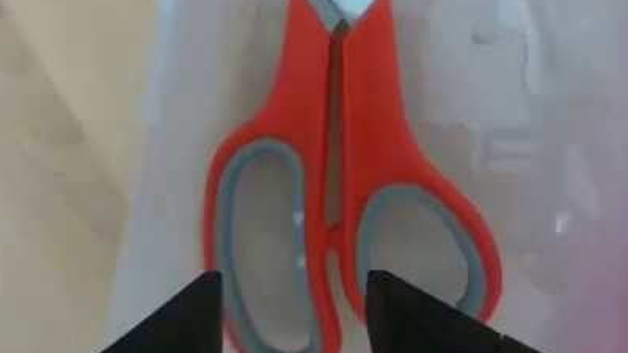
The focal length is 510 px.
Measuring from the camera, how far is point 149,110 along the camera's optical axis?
0.135m

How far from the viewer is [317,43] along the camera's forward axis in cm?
12.0

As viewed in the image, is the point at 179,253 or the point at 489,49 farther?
the point at 179,253

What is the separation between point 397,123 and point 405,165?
10 mm

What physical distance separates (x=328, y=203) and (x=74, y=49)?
0.263 feet

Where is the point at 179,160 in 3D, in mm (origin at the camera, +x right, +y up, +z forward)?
(-38, 4, 139)

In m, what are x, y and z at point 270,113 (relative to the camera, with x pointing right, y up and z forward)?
(-0.011, 0.015, 0.123)

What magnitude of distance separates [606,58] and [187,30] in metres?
0.098

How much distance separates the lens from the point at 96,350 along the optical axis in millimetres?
153

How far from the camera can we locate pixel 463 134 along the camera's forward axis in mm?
129

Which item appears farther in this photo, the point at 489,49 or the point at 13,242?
the point at 13,242

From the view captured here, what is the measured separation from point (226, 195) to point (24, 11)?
0.075 meters

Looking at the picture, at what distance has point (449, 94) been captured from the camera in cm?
12.7

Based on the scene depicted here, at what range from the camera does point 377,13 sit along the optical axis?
120 mm

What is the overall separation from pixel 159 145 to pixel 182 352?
0.270 feet

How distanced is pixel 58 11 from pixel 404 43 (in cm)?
9.0

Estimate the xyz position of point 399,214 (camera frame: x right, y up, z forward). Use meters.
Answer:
(0.021, -0.010, 0.133)

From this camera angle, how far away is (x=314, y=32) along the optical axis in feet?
0.392

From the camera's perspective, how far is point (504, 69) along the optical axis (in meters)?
0.125

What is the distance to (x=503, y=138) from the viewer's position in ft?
0.421
